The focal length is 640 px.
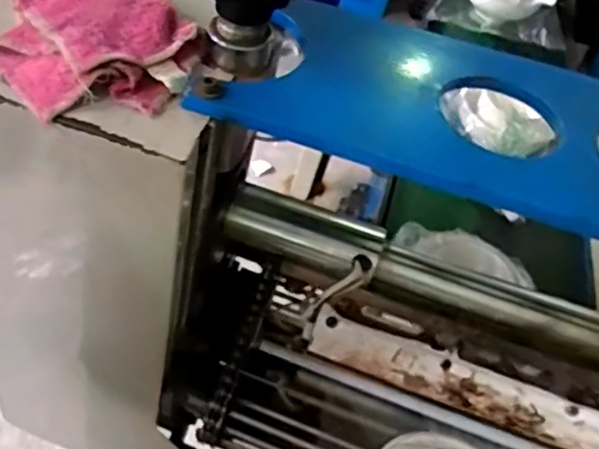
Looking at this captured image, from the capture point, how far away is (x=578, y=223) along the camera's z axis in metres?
0.349

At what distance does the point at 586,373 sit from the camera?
0.494 m

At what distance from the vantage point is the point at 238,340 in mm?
575

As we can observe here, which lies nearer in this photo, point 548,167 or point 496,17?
point 548,167

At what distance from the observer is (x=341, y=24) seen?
434mm

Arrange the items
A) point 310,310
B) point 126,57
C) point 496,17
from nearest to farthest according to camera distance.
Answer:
point 126,57, point 310,310, point 496,17

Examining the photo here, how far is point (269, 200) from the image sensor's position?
48.9 centimetres

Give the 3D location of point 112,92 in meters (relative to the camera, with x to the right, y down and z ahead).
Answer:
(-0.104, -0.073, 0.339)

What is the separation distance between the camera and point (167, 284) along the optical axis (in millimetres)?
411

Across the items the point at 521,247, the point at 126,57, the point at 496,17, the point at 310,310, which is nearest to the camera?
the point at 126,57

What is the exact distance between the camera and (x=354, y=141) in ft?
1.170

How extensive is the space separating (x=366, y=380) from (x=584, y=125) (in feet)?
0.770

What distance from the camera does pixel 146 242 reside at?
379mm

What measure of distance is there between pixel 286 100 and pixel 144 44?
0.089m

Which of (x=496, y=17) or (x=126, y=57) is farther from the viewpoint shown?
(x=496, y=17)

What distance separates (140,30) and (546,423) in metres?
0.391

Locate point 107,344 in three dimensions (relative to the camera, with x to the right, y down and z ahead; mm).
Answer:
(-154, 96, 498)

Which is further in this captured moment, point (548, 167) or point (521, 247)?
point (521, 247)

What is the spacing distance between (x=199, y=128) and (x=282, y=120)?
4.6 cm

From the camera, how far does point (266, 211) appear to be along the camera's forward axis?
1.607 feet

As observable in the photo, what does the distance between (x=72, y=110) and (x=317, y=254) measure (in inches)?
8.87

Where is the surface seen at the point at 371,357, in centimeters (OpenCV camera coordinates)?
(5.0, 9.8, 49.7)

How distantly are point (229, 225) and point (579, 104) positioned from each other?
24.1 cm
